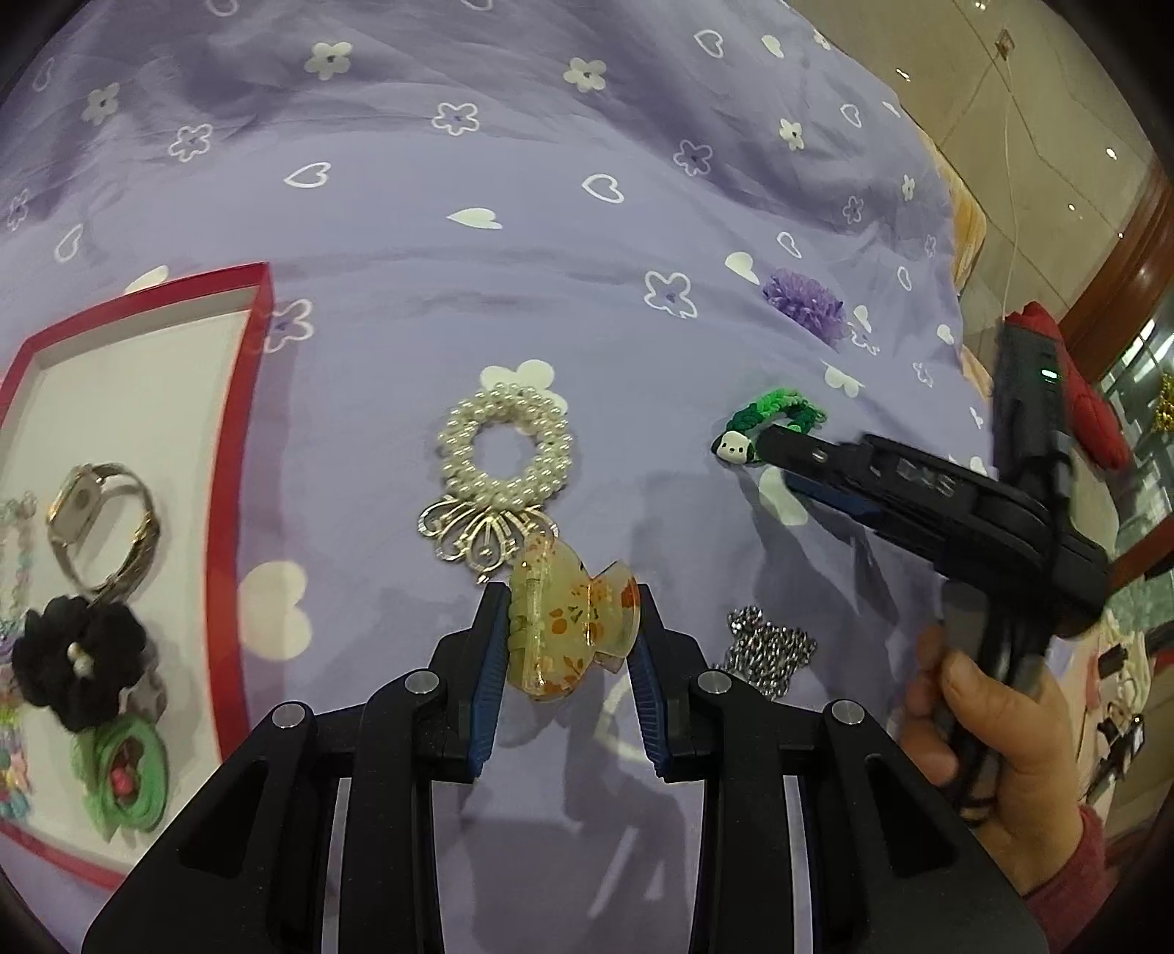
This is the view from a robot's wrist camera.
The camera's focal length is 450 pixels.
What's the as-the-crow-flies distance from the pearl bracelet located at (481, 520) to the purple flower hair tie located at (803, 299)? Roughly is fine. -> about 0.32 m
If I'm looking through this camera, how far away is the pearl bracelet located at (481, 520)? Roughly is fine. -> about 0.17 m
